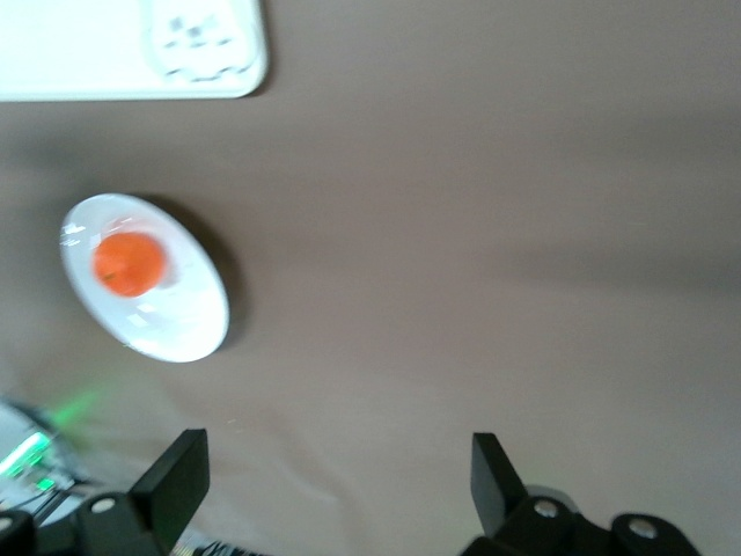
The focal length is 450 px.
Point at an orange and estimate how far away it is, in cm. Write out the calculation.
Location: (129, 262)
Opposite edges: (98, 278), (162, 246)
Size in pixels = sqrt((162 - 98)**2 + (278 - 246)**2) = 72 px
Real size ~ 7.6 cm
Distance = focal length * real size / size in pixels = 450 * 7.6 / 72 = 47.5 cm
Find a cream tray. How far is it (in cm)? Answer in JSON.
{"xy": [140, 52], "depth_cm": 41.9}
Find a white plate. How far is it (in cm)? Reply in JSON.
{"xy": [175, 319], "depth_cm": 57.6}
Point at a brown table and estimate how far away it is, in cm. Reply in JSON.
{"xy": [486, 232], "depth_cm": 39.9}
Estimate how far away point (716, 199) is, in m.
0.331
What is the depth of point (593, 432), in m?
0.467
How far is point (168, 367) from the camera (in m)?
0.650
